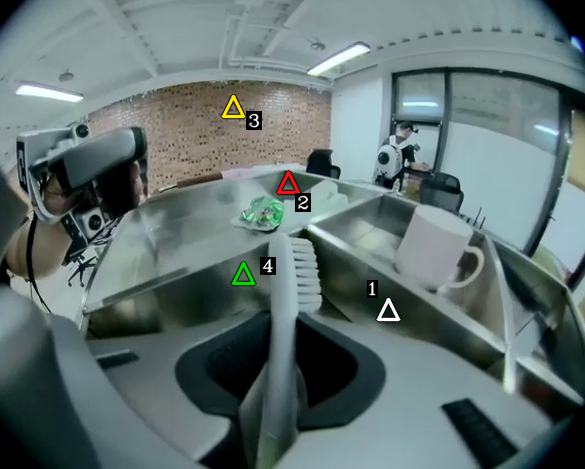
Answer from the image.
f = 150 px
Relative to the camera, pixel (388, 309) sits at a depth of 11.6 centimeters.
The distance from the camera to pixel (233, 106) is 227.1 centimeters.
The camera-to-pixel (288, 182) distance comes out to 52.4 centimeters.
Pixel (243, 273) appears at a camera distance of 14.0 centimeters.
